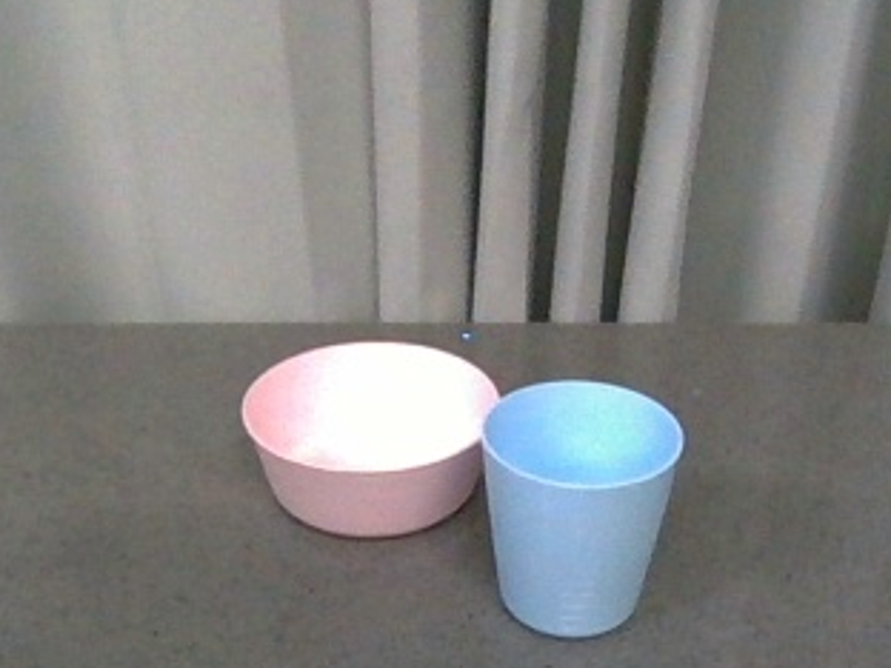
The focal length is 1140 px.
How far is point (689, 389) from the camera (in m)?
0.64
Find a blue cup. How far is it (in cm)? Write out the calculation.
Pixel: (581, 455)
Edges: (582, 381), (582, 635)
Size in the image = 635 − 381 = 254 px
Real size ≈ 10.4 cm
Depth = focal length × real size ÷ size in the image = 1140 × 10.4 ÷ 254 = 46.7 cm
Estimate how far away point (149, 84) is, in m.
0.64
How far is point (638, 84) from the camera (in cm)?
63.0
